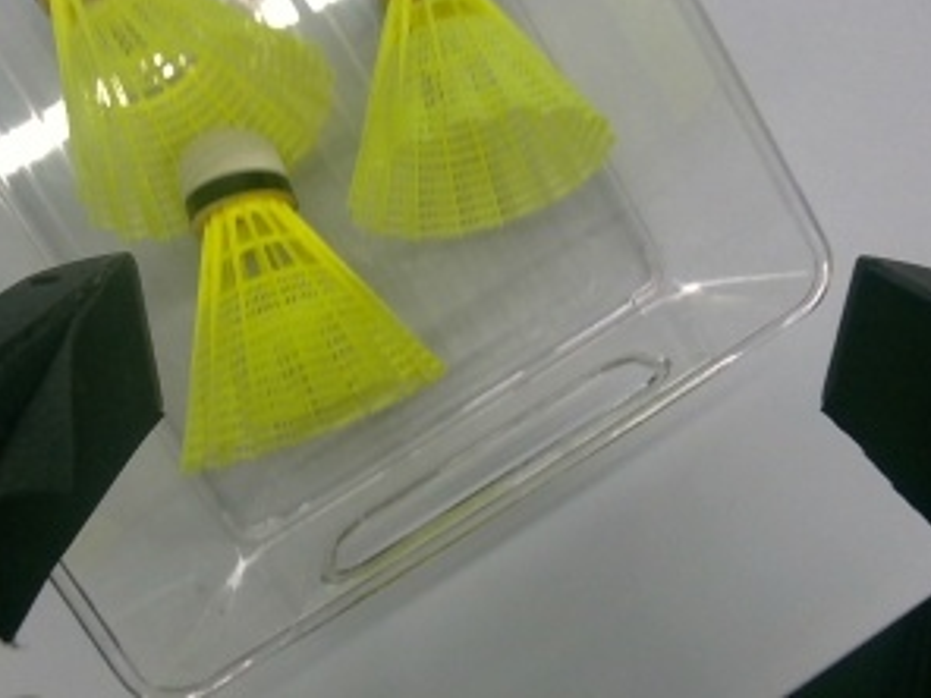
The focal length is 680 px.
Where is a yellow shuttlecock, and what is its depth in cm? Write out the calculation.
Position in the image: (177, 70)
Endpoints: (68, 98), (297, 40)
Apparent span = √((297 - 68)² + (98 - 40)²) = 236 px
Real span ≈ 5.4 cm
Depth = focal length × real span / apparent span = 680 × 5.4 / 236 = 15.6 cm
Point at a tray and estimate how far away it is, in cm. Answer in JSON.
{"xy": [586, 312], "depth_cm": 20.7}
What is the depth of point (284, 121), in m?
0.178
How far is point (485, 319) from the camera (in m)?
0.203
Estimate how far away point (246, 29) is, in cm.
16.3
